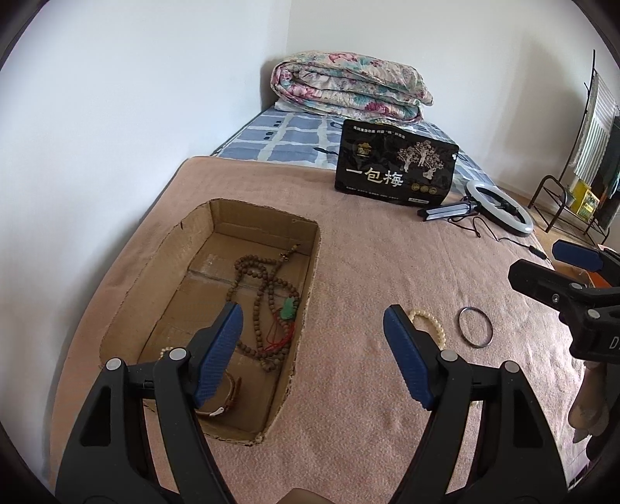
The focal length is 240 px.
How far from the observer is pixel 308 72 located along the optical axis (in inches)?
32.85

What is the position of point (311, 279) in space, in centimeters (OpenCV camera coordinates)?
(0.1, 3.5, 23.9)

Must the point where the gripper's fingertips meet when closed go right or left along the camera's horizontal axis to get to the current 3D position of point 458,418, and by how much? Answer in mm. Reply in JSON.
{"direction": "right", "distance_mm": 40}

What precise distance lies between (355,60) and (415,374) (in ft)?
3.646

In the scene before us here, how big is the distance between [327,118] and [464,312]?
0.927 m

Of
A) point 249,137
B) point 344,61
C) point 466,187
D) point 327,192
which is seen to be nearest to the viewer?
point 327,192

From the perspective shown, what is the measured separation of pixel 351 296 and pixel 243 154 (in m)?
0.486

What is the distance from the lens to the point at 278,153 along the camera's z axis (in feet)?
1.991

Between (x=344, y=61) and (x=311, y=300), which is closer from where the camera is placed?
(x=311, y=300)

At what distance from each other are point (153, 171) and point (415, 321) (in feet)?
1.693

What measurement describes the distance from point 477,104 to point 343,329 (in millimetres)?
1806

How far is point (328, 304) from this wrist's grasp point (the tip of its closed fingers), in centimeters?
16.4

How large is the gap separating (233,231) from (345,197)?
0.232m

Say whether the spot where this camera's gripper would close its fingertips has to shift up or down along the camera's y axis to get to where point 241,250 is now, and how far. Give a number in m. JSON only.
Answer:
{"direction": "up", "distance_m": 0.027}

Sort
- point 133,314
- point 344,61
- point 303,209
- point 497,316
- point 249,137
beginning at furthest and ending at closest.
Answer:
point 344,61, point 249,137, point 303,209, point 497,316, point 133,314

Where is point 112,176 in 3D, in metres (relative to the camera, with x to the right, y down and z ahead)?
(-0.316, -0.109, 0.270)

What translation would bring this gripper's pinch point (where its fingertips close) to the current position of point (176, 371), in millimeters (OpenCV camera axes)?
(-43, 7, -70)

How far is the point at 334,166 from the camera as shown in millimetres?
571

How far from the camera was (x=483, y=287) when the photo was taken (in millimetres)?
325

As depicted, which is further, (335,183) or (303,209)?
(335,183)

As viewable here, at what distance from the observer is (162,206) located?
385 mm

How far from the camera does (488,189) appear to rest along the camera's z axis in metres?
0.610

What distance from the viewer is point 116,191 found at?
289mm

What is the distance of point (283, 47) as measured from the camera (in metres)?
1.048

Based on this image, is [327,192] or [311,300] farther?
[327,192]

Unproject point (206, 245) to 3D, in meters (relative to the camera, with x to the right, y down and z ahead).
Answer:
(-0.149, 0.001, 0.321)

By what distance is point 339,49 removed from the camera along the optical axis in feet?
3.557
